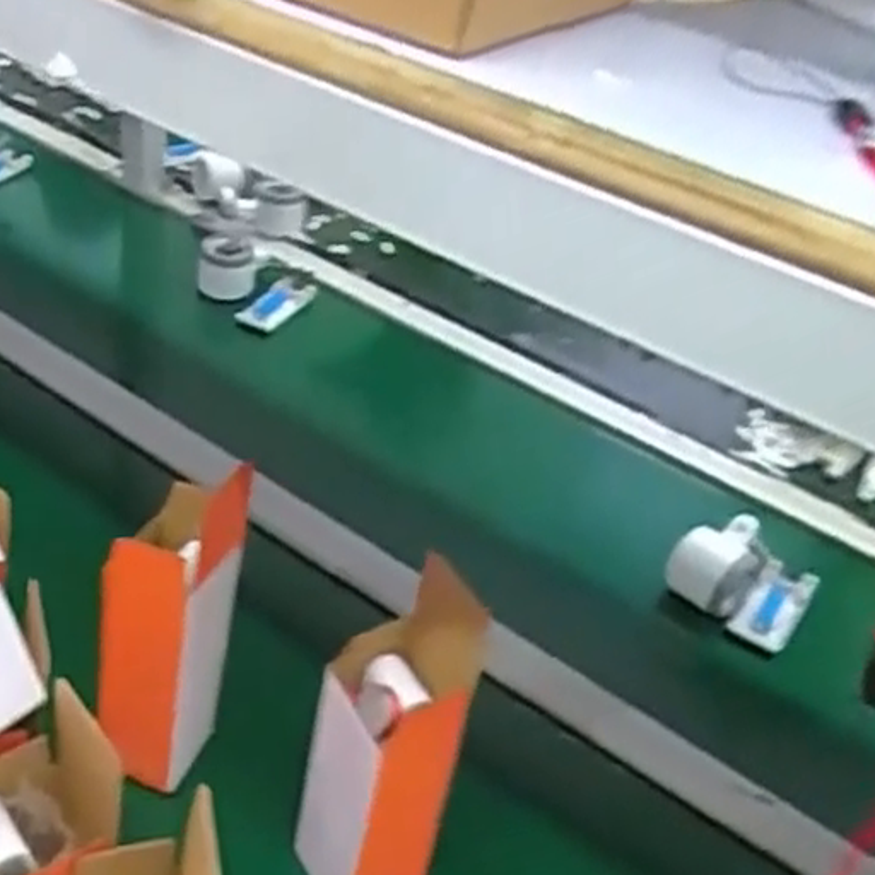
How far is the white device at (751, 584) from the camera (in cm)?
96.7
